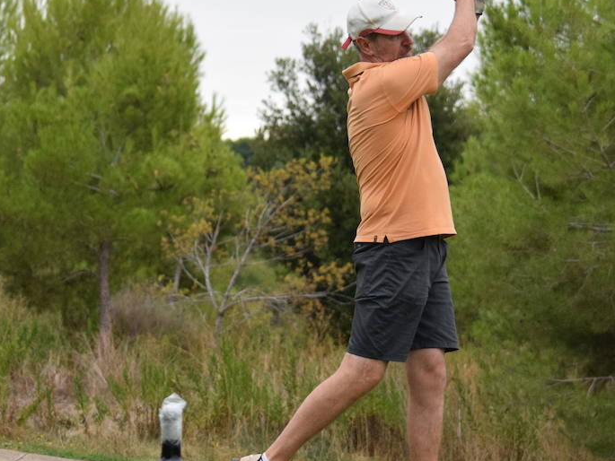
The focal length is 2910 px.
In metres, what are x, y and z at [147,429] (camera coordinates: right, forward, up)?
(-1.53, 27.88, -1.91)

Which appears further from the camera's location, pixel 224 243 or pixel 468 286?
pixel 224 243

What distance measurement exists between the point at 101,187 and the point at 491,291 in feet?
73.8

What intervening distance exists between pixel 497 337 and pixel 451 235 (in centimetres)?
1639

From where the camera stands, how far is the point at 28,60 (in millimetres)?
54157

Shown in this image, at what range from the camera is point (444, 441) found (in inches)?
1103

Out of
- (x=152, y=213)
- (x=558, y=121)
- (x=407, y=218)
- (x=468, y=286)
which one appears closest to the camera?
(x=407, y=218)

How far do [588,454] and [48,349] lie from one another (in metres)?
9.74

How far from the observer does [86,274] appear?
50136 millimetres

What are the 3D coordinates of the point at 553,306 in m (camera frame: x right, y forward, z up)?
(2.10, 24.80, -0.65)

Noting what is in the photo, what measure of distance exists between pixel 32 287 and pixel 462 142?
7991 mm

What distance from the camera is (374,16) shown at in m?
11.1

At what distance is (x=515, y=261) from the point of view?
25.2 m

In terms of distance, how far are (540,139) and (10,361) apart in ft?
28.7

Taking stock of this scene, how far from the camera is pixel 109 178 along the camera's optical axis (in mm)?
47175

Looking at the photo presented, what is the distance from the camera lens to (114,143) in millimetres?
48305

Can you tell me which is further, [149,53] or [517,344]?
[149,53]

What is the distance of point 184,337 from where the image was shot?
4251 centimetres

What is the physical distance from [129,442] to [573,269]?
4786mm

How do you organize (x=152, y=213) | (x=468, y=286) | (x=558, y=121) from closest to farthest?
(x=558, y=121), (x=468, y=286), (x=152, y=213)

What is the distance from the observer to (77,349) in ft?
125

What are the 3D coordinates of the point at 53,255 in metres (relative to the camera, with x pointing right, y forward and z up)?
(-4.25, 48.64, -0.41)

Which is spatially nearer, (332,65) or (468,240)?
(468,240)
